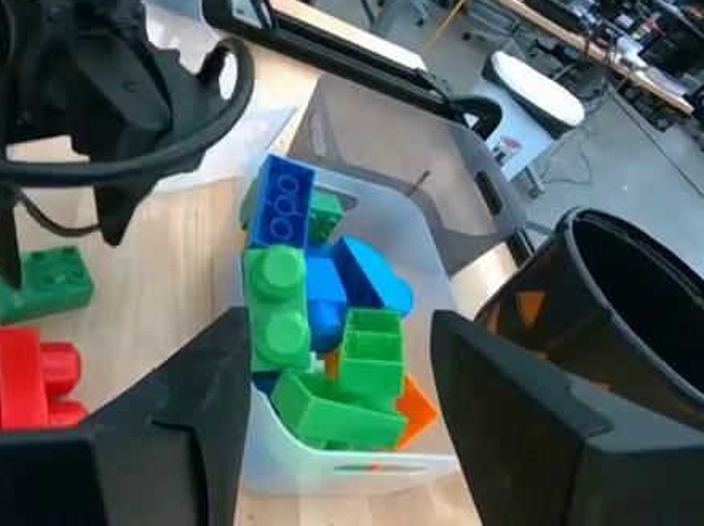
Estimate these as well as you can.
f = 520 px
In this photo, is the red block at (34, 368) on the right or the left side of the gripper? Left.
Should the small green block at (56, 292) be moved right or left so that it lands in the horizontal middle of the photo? Right.
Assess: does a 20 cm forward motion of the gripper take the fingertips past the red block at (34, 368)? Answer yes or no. Yes.
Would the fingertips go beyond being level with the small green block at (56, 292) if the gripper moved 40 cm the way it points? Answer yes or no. Yes.
